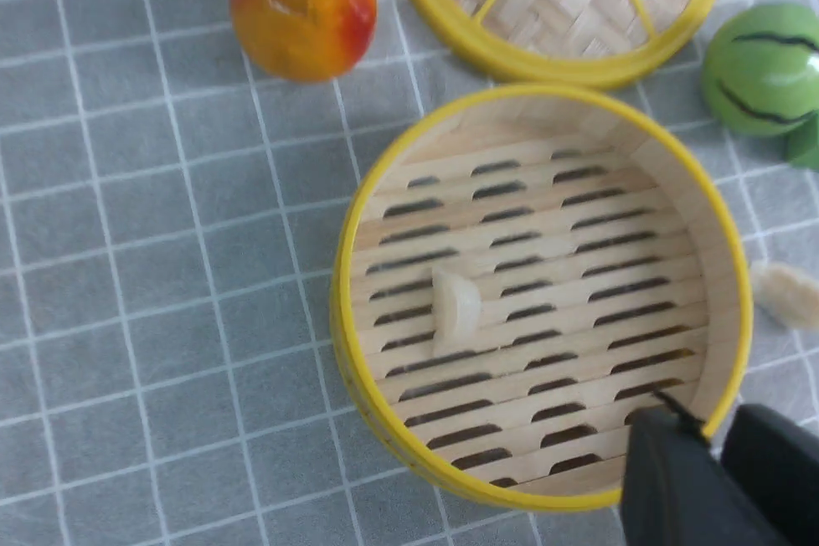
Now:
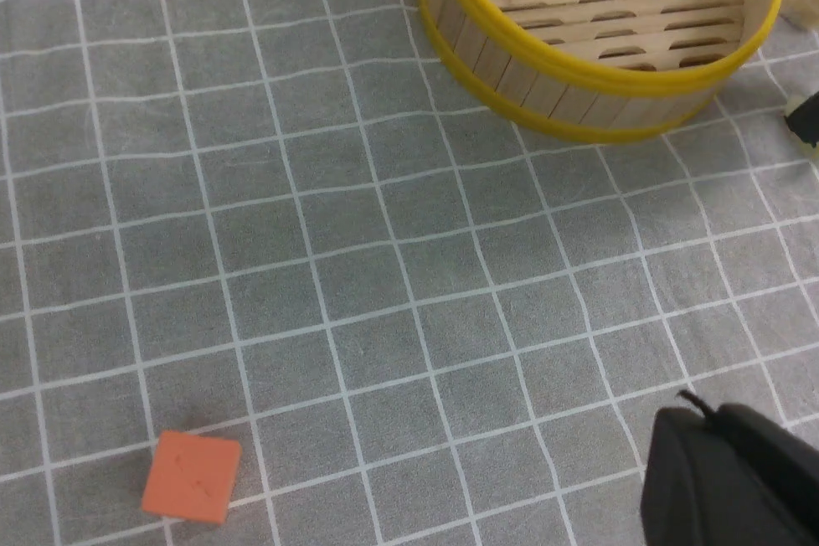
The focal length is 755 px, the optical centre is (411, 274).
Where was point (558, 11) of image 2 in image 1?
[488, 360]
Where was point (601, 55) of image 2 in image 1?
[534, 417]
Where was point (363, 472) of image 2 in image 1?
out of view
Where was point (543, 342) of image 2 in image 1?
out of view
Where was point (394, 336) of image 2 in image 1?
out of view
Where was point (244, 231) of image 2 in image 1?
out of view
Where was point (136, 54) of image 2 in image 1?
[5, 442]
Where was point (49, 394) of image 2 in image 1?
out of view
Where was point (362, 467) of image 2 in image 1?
out of view
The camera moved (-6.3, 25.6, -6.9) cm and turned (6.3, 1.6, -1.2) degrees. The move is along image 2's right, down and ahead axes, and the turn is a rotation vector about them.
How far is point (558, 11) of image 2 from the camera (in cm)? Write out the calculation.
In image 1: (488, 360)
Lens distortion: small
Corrected for the turn = (488, 360) rotated by (-6.3, -1.6, 1.2) degrees = (465, 447)
Shift in y = 447 − 11 = 436 px
Pixels from centre = 447 − 274 = 173 px
Depth = (focal length × move down − pixels from centre × move ahead) / shift = (755 × 25.6 − 173 × (-6.9)) / 436 = (19328 − (-1193.7)) / 436 = 20521.7 / 436 = 47.1 cm
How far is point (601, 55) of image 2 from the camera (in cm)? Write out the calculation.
In image 1: (534, 417)
Lens distortion: small
Corrected for the turn = (534, 417) rotated by (-6.3, -1.6, 1.2) degrees = (512, 507)
Shift in y = 507 − 55 = 452 px
Pixels from centre = 507 − 274 = 233 px
Depth = (focal length × move down − pixels from centre × move ahead) / shift = (755 × 25.6 − 233 × (-6.9)) / 452 = (19328 − (-1607.7)) / 452 = 20935.7 / 452 = 46.3 cm
